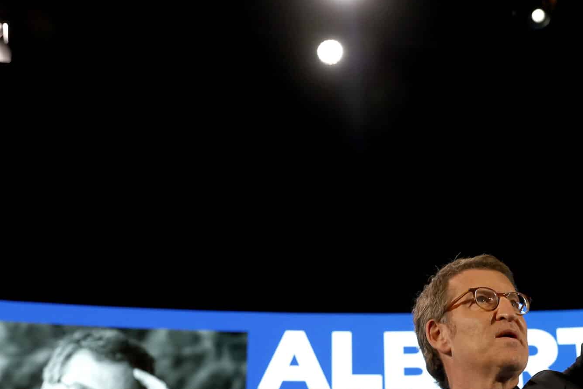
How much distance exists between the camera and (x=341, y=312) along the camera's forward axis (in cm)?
555

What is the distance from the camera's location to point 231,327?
506 cm

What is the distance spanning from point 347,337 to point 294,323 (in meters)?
0.33

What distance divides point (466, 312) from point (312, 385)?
3.18 metres

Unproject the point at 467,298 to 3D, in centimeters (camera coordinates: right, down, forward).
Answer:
(39, 23, 185)

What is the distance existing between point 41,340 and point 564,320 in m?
3.04

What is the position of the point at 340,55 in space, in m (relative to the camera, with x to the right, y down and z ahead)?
(0.28, -0.80, 4.85)

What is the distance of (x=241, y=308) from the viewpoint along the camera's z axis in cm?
556

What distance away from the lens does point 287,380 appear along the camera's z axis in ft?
16.1

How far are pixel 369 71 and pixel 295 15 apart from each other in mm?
615

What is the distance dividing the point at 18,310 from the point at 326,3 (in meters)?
2.50

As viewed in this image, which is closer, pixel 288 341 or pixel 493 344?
pixel 493 344

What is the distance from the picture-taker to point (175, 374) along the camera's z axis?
194 inches

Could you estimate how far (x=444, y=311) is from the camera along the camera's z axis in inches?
74.9

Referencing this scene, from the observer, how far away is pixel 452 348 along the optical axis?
1860 mm

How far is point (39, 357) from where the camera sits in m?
4.86

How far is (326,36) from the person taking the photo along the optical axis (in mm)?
4765

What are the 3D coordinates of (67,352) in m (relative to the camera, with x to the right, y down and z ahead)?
(-1.30, 0.91, 4.88)

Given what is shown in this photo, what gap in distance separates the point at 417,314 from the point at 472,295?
0.21 meters
